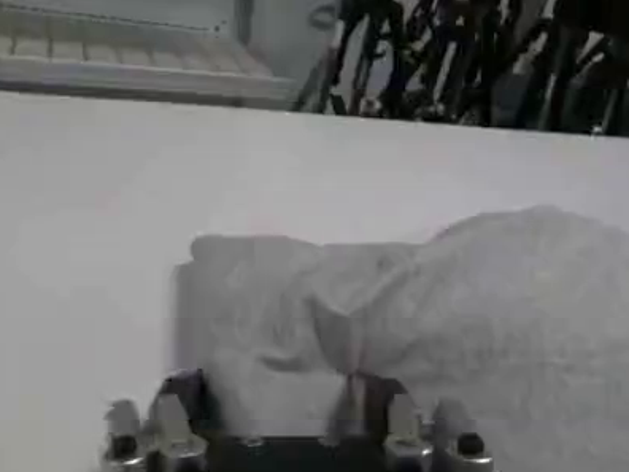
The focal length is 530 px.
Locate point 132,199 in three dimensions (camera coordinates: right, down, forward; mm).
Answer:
(-126, -25, 350)

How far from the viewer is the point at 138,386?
0.211m

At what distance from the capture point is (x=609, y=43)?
1419 millimetres

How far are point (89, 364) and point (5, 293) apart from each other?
66 mm

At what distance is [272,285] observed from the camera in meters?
0.276

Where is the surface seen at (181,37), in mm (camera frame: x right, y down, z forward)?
(-292, -434, 1136)

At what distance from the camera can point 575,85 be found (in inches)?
57.39

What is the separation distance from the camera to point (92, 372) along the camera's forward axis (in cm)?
21.1

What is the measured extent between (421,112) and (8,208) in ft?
3.763

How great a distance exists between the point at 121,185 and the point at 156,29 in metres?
0.923

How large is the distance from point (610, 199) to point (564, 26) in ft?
3.220

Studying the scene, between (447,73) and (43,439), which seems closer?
(43,439)

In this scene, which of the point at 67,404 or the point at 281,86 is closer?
the point at 67,404

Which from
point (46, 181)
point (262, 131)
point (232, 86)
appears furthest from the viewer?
point (232, 86)

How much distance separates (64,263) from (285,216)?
6.45 inches

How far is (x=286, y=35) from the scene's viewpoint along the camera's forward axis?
130.6 centimetres

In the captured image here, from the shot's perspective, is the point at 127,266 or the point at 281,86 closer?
the point at 127,266

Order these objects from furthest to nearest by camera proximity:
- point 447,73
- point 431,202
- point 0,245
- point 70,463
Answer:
point 447,73
point 431,202
point 0,245
point 70,463

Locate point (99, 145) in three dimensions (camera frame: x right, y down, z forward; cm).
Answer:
(-17.8, -7.5, 41.7)

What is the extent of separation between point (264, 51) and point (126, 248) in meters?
1.104

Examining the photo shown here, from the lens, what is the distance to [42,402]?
0.193 metres

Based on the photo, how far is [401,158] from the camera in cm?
55.5

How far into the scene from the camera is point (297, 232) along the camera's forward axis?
1.204 ft
